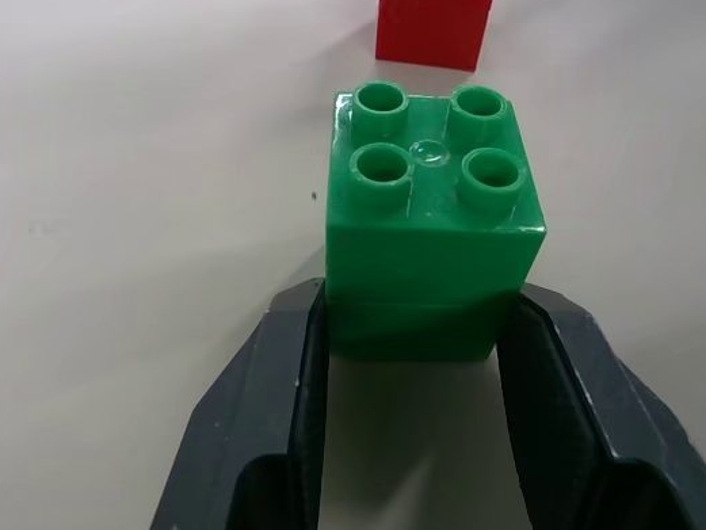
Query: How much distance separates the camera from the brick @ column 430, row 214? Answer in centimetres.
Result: 8.0 centimetres
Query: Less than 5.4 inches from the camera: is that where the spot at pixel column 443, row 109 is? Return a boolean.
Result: True
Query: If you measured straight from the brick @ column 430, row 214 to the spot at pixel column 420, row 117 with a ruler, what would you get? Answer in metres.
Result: 0.025 metres
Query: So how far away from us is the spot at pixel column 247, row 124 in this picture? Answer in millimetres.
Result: 148 millimetres
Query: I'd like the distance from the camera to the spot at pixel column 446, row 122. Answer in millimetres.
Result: 92 millimetres
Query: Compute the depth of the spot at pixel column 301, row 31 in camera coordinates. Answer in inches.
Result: 6.9 inches
